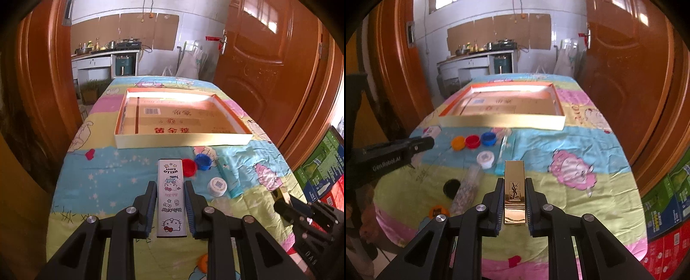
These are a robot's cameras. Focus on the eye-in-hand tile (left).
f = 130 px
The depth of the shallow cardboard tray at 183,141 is 24.5 cm.
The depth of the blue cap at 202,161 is 22.5 cm.
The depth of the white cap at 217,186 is 18.7 cm.
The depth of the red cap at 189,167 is 21.5 cm.
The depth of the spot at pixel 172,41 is 152.7 cm.
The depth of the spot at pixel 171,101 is 37.9 cm.
